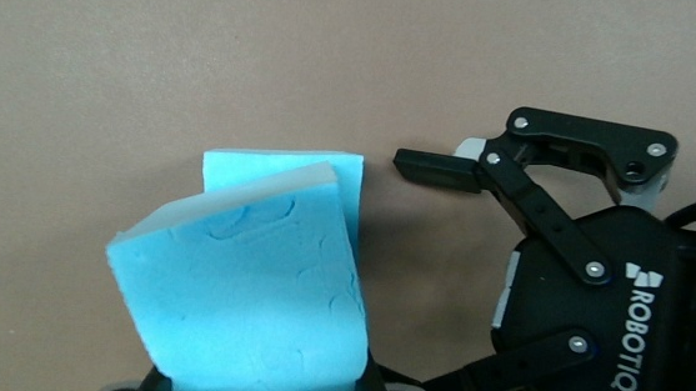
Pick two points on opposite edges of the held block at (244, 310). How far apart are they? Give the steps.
Physical size: about 5.8 cm
Edge pixels: (142, 338), (356, 280)
Size in pixels = sqrt((356 - 142)^2 + (338 - 280)^2) = 222 px
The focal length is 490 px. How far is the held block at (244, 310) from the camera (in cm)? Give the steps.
Distance = focal length * physical size / size in pixels = 490 * 5.8 / 222 = 12.8 cm
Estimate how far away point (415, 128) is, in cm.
23.9
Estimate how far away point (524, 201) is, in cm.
16.9
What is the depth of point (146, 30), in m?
0.228
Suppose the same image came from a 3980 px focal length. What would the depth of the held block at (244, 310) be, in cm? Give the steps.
Distance = focal length * physical size / size in pixels = 3980 * 5.8 / 222 = 104.0 cm
